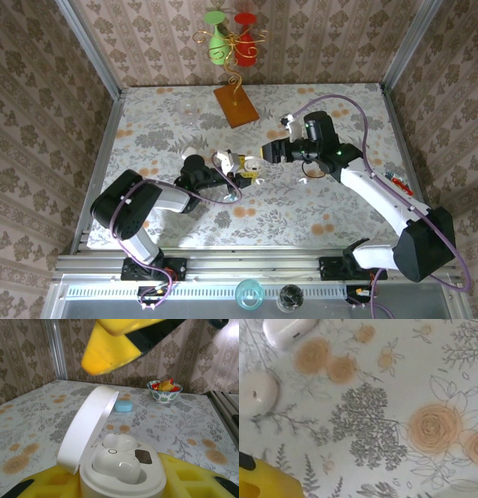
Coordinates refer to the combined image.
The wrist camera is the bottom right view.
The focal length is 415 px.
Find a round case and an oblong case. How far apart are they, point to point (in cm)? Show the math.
Round case: pixel (256, 393), depth ≈ 40.4 cm
Oblong case: pixel (290, 320), depth ≈ 41.7 cm
Offset in the image plane ≈ 8.1 cm
Depth offset = 41.7 − 40.4 = 1.3 cm
Distance = √(offset in the image plane² + depth offset²) = √(8.1² + 1.3²) = 8.2 cm
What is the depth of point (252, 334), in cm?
47.3
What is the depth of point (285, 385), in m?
0.415
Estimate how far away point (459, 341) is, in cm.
33.0
